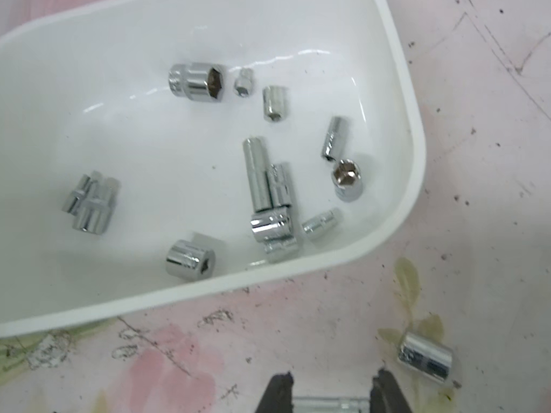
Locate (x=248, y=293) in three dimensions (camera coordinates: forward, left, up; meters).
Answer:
(0.223, 0.014, -0.048)

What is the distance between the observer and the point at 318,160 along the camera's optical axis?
0.756 ft

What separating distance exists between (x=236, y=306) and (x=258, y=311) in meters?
0.014

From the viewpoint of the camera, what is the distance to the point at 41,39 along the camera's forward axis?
234 millimetres

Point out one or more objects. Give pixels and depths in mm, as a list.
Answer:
- loose socket [425,356]: 184 mm

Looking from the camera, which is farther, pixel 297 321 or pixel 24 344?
pixel 24 344

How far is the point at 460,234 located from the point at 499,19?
0.146 m

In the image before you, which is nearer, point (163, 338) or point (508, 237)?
point (508, 237)

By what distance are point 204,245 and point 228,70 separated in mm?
117

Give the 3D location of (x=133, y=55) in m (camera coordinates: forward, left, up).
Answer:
(0.251, 0.091, 0.094)

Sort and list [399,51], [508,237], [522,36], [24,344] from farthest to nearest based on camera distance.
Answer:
[24,344] → [522,36] → [508,237] → [399,51]

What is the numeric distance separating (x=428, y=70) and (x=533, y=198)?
0.333 feet

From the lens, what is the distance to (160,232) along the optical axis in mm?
245

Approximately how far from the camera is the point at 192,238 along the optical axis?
0.238 meters

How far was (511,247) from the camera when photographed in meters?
0.189

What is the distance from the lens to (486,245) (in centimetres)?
19.3

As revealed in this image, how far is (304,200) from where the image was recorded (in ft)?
0.742

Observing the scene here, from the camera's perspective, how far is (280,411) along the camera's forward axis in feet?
0.268
